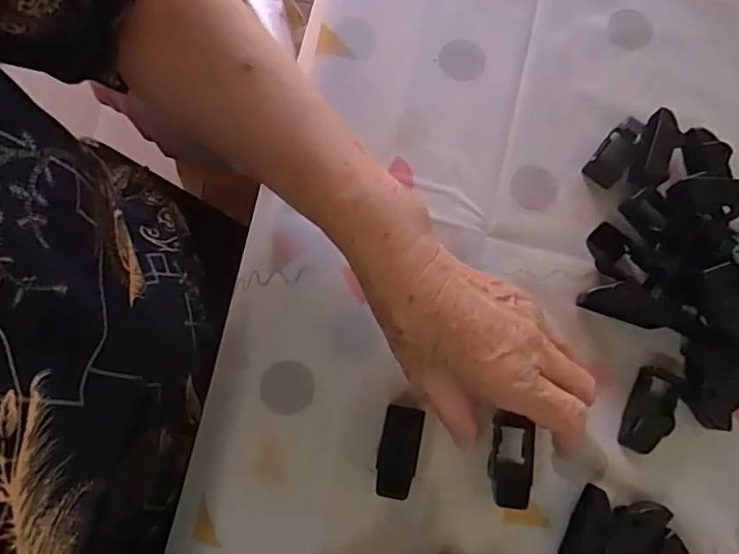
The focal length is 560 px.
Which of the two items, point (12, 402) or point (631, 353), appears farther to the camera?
point (631, 353)

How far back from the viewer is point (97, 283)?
28.0cm

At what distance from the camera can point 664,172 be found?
0.348 meters

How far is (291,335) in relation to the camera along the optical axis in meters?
0.363

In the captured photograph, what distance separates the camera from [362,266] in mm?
286

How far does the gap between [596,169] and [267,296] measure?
0.231m

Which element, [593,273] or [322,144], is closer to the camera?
[322,144]

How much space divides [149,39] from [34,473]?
0.215 meters

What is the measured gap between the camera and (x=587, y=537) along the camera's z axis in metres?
0.309

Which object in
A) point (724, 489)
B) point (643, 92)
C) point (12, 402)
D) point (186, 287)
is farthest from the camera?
point (186, 287)

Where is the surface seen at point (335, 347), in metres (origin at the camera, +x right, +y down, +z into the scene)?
(-0.021, 0.046, 0.360)

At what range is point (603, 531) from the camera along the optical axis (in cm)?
30.8

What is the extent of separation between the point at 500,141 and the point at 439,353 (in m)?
0.167

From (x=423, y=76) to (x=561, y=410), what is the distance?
0.781 ft

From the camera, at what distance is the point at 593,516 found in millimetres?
311

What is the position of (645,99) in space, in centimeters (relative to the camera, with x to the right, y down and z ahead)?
(18.6, -12.0, 37.1)

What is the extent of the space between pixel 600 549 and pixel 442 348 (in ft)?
0.493

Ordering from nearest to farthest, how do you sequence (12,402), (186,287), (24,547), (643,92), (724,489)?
(12,402), (24,547), (724,489), (643,92), (186,287)

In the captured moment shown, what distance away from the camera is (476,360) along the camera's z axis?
27.4cm

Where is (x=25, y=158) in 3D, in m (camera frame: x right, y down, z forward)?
(-0.143, -0.050, 0.237)

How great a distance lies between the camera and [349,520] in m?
0.336

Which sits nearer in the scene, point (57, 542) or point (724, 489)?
point (57, 542)

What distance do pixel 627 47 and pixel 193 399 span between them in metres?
0.392
